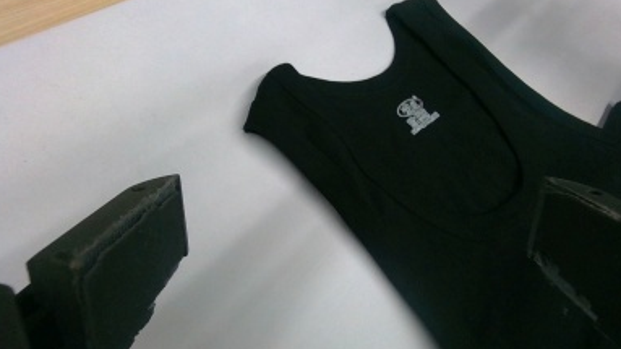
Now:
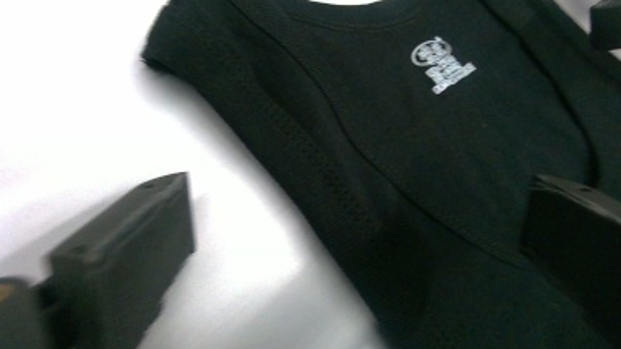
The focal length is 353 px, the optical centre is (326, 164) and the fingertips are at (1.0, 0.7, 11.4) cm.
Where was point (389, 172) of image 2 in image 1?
[384, 185]
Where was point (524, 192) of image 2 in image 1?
[471, 194]
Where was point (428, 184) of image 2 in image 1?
[408, 191]
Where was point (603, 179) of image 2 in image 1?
[525, 184]
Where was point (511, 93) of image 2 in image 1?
[464, 130]
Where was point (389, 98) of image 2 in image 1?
[383, 140]
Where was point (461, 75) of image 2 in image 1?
[429, 121]
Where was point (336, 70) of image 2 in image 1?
[350, 126]
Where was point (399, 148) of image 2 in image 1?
[389, 170]
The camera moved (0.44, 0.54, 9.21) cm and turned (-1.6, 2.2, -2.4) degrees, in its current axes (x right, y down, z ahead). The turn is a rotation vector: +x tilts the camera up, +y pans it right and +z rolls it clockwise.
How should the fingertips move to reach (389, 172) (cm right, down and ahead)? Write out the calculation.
Match in image 1: (384, 185)
Lens distortion: small
With the camera's turn undone = (384, 185) rotated by (1.6, -2.2, 2.4) degrees = (369, 177)
Disparity in x = 369 - 389 = -20 px
Pixels from centre = 369 - 326 = 43 px
Depth = (focal length * move right - pixels from centre * move ahead) / disparity = (353 * 0.44 - 43 * 9.21) / (-20) = (155.32 - 396.03) / (-20) = -240.71 / (-20) = 12.0 cm
Right of the camera = (x - centre x) * depth / focal length = (389 - 326) * 12.0 / 353 = 2.1 cm
Down from the camera = (y - centre y) * depth / focal length = (172 - 164) * 12.0 / 353 = 0.3 cm
From the fingertips = (right, down, depth) - fingertips = (2.1, 0.3, 12.0) - (1.0, 0.7, 11.4) = (1.1, -0.4, 0.6) cm
Is that point where the fingertips would close? maybe
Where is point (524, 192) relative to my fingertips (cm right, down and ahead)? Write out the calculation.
Match in image 1: (471, 194)
Lens distortion: small
With the camera's turn undone = (471, 194) rotated by (1.6, -2.2, 2.4) degrees = (454, 189)
Disparity in x = 454 - 524 = -70 px
Pixels from centre = 454 - 326 = 128 px
Depth = (focal length * move right - pixels from centre * move ahead) / disparity = (353 * 0.44 - 128 * 9.21) / (-70) = (155.32 - 1178.88) / (-70) = -1023.56 / (-70) = 14.6 cm
Right of the camera = (x - centre x) * depth / focal length = (524 - 326) * 14.6 / 353 = 8.2 cm
Down from the camera = (y - centre y) * depth / focal length = (192 - 164) * 14.6 / 353 = 1.2 cm
From the fingertips = (right, down, depth) - fingertips = (8.2, 1.2, 14.6) - (1.0, 0.7, 11.4) = (7.2, 0.5, 3.2) cm
Is that point where the fingertips would close? no
